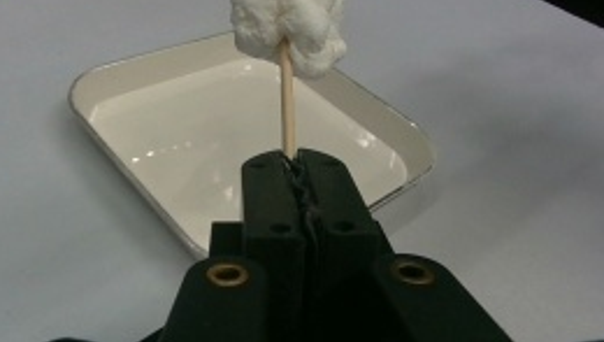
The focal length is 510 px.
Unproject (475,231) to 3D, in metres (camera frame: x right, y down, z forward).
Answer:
(0.085, 0.030, 0.262)

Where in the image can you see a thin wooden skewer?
[284, 108]

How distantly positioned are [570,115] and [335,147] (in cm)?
18.9

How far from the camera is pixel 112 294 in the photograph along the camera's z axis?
0.188m

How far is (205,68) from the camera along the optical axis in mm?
308

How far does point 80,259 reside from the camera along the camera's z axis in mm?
195

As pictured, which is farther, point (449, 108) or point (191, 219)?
point (449, 108)

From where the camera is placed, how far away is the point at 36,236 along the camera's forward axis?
7.78 inches

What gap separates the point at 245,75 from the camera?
31.4 centimetres

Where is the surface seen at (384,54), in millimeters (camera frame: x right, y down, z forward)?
(58, -84, 377)

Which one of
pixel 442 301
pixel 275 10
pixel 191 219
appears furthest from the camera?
pixel 191 219

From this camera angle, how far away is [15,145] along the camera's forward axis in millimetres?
231

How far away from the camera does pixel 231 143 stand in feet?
0.872

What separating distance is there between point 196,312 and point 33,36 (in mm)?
302

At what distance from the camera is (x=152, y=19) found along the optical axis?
345 millimetres

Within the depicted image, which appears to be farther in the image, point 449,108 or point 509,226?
point 449,108

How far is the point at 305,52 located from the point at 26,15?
0.294 meters

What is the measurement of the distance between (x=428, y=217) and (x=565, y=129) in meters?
0.153
